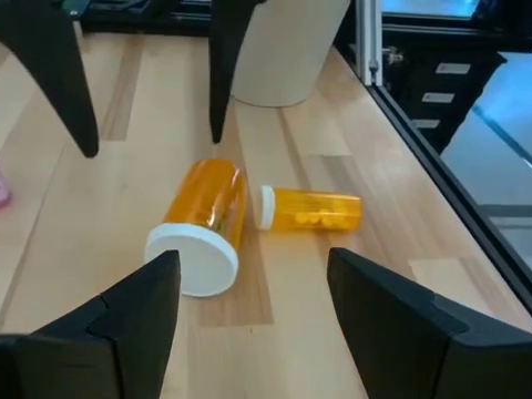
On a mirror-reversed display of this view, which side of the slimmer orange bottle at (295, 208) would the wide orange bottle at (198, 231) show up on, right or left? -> Right.
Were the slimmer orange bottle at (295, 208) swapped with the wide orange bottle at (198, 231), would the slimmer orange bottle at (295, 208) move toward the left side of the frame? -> Yes.
